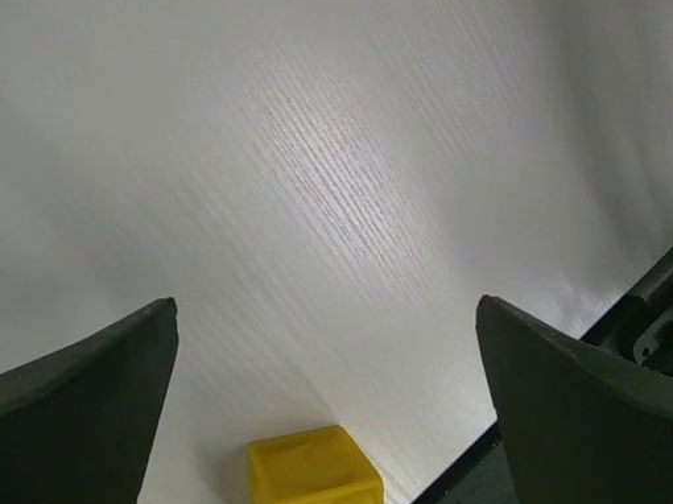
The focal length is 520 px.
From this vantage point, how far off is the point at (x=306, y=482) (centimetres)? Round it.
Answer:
roughly 24 cm
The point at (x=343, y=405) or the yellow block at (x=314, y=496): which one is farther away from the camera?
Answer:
the point at (x=343, y=405)
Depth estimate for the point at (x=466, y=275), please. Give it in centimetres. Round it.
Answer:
roughly 30 cm
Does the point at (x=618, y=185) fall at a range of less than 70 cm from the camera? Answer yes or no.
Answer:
yes
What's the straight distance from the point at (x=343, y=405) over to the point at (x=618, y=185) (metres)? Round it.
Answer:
roughly 0.22 m
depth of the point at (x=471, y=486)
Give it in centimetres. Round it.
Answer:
roughly 32 cm
